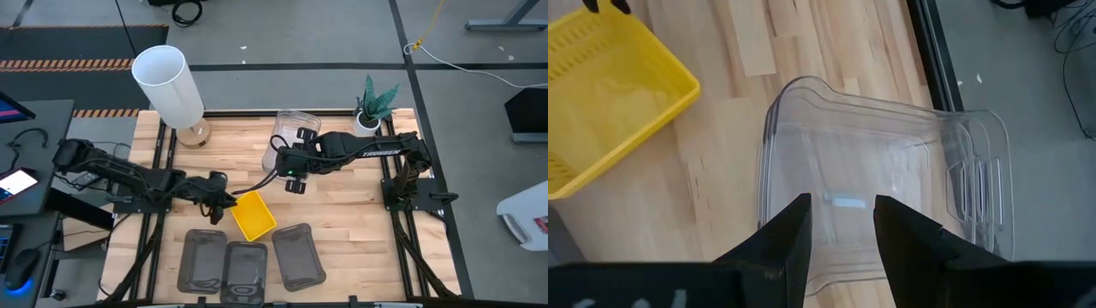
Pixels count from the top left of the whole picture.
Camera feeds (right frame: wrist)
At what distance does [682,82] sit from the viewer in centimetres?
28.3

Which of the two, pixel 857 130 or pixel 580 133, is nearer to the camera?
pixel 580 133

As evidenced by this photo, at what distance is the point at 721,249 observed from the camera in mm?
314

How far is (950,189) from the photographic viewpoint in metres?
0.457

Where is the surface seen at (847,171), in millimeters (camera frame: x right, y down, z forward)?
(38, 23, 389)

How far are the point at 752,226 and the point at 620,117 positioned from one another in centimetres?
18.7

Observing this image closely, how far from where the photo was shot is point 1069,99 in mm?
2070

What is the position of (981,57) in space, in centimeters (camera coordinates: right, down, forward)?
(104.0, -63.0, 177.4)

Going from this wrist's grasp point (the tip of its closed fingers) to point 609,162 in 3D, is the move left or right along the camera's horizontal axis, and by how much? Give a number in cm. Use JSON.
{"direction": "left", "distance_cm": 20.1}

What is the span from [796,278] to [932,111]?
1.473ft

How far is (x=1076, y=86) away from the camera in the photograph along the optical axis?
6.956 ft

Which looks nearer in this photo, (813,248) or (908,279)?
(908,279)

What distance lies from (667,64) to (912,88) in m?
0.352

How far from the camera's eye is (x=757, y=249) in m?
0.064

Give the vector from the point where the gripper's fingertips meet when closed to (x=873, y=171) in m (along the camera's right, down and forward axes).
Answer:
(0.066, 0.005, 0.295)

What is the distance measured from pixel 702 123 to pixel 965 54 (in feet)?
6.047

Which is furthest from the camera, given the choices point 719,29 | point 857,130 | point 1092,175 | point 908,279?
point 1092,175

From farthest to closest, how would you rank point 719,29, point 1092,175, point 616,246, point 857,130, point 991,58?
point 1092,175 → point 991,58 → point 857,130 → point 719,29 → point 616,246

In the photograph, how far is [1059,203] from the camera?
1.887 metres

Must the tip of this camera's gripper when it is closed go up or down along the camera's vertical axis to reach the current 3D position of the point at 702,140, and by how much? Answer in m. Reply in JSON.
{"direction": "up", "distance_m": 0.035}

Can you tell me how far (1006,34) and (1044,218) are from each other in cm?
127.0

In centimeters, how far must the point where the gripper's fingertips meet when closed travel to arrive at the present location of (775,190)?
24.8

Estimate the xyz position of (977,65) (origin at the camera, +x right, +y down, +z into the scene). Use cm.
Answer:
(100.7, -57.5, 175.7)

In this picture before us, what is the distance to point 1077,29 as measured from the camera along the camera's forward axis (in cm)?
220.8

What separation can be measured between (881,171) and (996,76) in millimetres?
1836

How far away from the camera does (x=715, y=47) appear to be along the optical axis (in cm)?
34.2

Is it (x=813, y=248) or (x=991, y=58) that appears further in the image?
(x=991, y=58)
